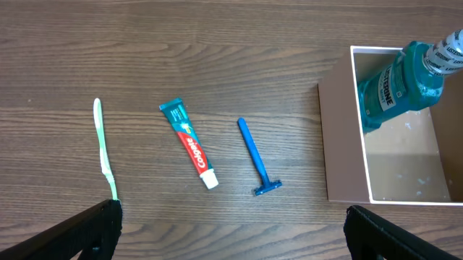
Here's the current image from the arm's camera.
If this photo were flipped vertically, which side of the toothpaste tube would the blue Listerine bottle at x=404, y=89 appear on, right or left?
Right.
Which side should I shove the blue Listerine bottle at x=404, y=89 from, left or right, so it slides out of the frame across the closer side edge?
Left.
